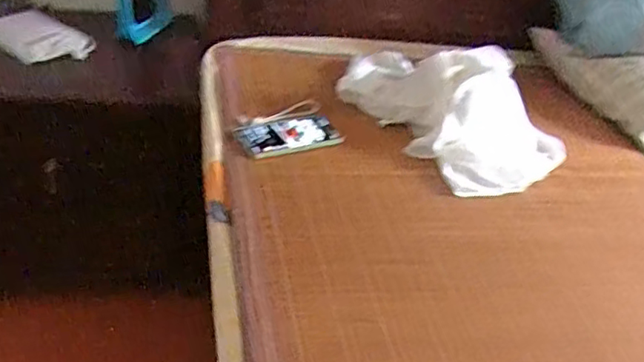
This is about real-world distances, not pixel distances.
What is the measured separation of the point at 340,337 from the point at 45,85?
2.390ft

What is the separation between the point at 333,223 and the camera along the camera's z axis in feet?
2.555

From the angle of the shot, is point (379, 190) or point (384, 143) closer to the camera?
point (379, 190)

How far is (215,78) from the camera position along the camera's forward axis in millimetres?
1026

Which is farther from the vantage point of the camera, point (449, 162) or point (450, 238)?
point (449, 162)

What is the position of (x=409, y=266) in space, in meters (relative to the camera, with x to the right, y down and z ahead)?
(0.106, 0.105, 0.717)

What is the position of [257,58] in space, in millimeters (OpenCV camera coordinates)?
(-121, -227, 1103)

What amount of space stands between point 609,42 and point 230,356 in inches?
36.83

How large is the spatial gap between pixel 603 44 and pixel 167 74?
2.949 ft

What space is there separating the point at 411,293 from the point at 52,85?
0.725 meters

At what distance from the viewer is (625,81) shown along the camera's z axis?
1110mm

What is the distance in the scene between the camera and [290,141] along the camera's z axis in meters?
0.922

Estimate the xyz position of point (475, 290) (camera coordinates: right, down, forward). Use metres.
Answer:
(0.183, 0.132, 0.704)

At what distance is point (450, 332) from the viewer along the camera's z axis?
0.653 m

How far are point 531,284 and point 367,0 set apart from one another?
0.752m

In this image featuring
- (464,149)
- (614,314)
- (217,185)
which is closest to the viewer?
(614,314)

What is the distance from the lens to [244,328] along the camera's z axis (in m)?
0.623

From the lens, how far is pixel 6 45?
1007 mm

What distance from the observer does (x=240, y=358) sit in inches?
23.30

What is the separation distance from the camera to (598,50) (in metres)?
1.138

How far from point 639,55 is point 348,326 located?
32.79 inches

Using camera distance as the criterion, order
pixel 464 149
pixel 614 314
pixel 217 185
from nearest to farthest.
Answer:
pixel 614 314 → pixel 217 185 → pixel 464 149

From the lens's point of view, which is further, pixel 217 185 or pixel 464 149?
pixel 464 149
